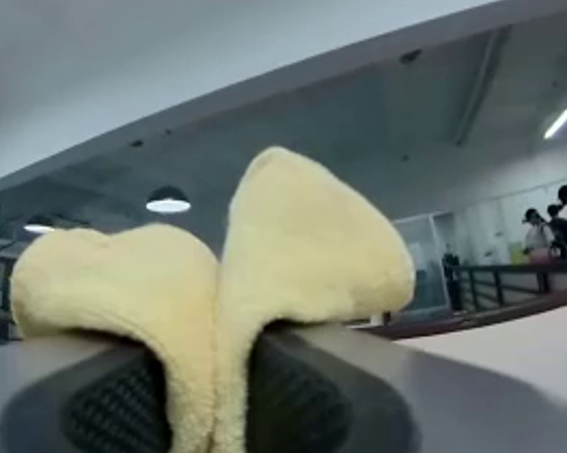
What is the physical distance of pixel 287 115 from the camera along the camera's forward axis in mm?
4485

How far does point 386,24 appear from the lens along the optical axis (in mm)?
1285

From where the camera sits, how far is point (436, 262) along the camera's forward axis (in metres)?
6.706

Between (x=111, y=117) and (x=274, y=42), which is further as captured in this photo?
(x=111, y=117)

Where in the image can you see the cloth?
(214,335)

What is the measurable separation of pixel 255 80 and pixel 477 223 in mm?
6126

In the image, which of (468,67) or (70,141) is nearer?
(70,141)

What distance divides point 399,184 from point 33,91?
20.241 ft

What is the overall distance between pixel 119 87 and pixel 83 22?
1042 mm

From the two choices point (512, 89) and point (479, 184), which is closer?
point (512, 89)

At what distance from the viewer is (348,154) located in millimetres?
6056

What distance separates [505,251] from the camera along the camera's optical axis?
5.951 m

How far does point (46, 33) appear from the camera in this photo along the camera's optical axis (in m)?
2.202

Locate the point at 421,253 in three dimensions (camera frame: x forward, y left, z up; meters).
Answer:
(6.792, -2.831, -0.614)

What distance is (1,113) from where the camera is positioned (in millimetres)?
2258

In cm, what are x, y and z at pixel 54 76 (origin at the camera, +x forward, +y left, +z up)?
(201.9, 183.9, 114.8)

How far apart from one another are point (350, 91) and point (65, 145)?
11.752 feet

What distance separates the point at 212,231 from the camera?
692.0 centimetres
